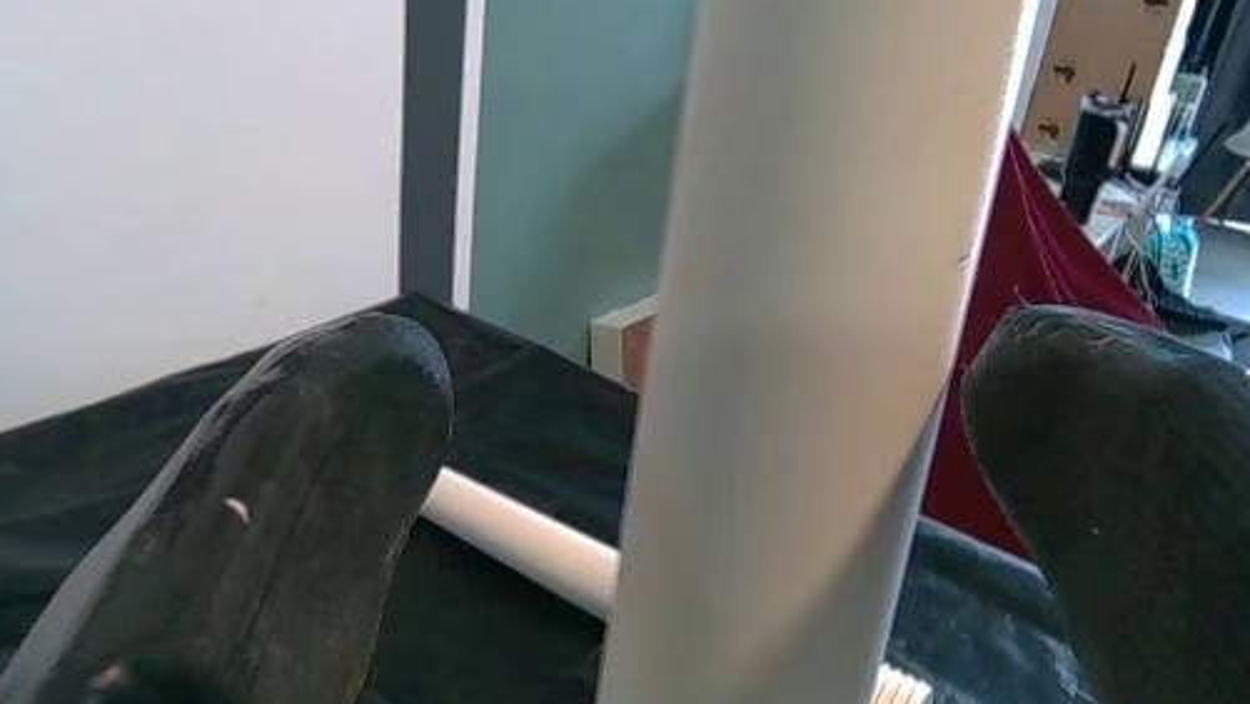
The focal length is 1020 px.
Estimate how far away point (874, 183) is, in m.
0.086
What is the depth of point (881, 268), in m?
0.088
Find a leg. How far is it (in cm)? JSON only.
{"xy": [817, 340], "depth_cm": 9.0}
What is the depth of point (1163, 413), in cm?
7.3
